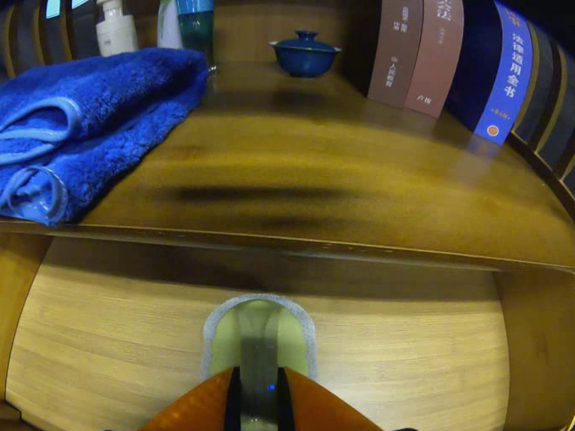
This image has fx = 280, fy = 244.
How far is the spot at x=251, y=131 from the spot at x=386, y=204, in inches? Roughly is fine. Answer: 4 inches
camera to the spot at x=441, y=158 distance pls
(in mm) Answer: 166 millimeters
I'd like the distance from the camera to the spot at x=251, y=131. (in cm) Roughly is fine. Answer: 16 centimeters
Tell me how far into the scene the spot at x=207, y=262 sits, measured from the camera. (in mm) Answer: 214 millimeters
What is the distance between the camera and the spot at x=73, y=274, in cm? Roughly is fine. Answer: 20 centimeters
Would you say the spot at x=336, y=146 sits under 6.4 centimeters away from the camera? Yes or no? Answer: No
